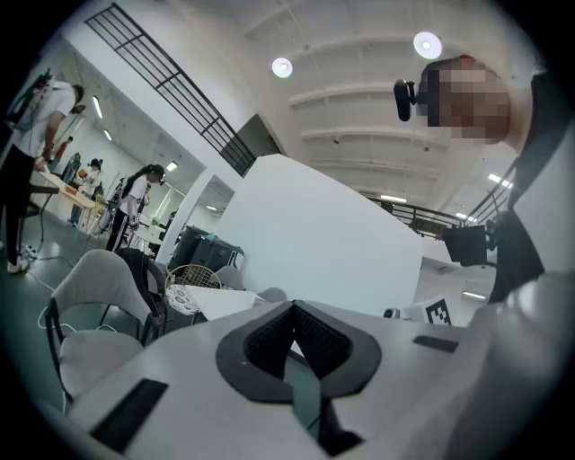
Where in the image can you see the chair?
[91,314]

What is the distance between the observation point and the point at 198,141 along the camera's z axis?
234.3 centimetres

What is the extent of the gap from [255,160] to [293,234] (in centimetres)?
300.7

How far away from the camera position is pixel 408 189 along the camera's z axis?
468.2 cm

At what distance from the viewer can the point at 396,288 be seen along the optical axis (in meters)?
1.208

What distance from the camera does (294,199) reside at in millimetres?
2360

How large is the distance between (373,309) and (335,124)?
5.403 metres

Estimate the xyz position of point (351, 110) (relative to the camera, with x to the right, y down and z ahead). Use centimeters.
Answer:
(194.8, -380.4, 321.4)

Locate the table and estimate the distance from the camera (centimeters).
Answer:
(221, 304), 74.1 centimeters

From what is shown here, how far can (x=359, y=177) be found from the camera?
217.09 inches

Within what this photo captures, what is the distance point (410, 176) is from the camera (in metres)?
4.114

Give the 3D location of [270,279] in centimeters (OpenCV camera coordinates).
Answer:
(-27.8, 71.2, 191.1)

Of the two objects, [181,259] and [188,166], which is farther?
[188,166]

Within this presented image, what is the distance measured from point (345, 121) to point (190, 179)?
18.585 feet

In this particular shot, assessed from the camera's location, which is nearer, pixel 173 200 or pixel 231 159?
pixel 231 159

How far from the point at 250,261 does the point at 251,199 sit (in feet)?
4.682

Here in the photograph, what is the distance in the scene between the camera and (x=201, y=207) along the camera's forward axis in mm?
5929

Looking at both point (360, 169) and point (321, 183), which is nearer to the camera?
point (321, 183)

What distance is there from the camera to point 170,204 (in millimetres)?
4918
